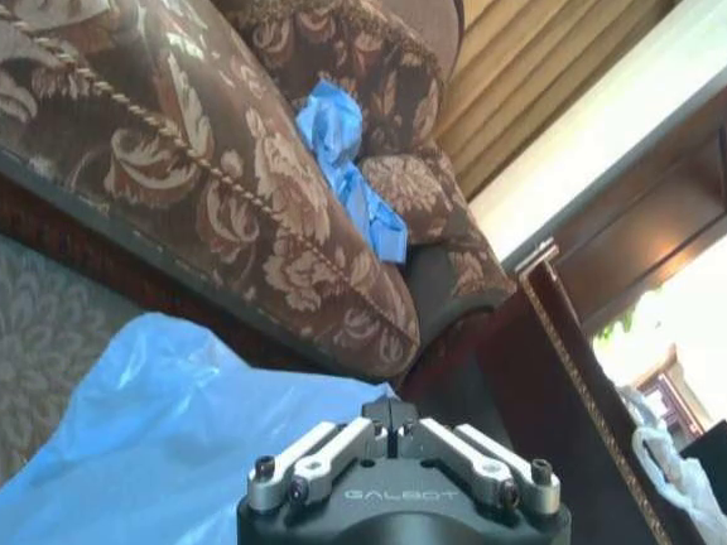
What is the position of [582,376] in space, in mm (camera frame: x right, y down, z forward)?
(347, 124, 644)

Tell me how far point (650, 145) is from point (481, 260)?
1.422 metres

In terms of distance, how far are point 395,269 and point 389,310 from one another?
0.609 ft

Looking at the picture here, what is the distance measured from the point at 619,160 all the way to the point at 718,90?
19.64 inches

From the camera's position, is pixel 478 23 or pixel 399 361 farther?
pixel 478 23

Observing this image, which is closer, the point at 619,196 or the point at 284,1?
the point at 284,1

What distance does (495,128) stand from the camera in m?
3.282

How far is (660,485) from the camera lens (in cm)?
53.3

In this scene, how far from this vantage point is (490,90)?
9.905 ft

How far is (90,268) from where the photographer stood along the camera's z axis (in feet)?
2.742

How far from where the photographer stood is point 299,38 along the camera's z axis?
1.290 metres

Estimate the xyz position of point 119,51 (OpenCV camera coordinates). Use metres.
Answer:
(-0.370, -0.252, 0.625)

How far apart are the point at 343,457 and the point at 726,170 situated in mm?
3178

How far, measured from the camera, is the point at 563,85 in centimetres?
304.5

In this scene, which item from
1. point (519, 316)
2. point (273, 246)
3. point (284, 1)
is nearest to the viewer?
point (519, 316)

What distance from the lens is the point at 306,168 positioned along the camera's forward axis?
3.395ft

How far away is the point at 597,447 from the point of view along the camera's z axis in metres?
0.599

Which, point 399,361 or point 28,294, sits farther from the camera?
point 399,361

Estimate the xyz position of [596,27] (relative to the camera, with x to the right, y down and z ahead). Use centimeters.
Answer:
(161.5, -127.7, 283.2)

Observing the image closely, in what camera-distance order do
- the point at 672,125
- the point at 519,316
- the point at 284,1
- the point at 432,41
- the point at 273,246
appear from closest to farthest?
the point at 519,316 < the point at 273,246 < the point at 284,1 < the point at 432,41 < the point at 672,125

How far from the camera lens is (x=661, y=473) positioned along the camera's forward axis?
53.5cm

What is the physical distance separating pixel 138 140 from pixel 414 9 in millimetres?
1370

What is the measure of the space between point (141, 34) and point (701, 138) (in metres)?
2.683
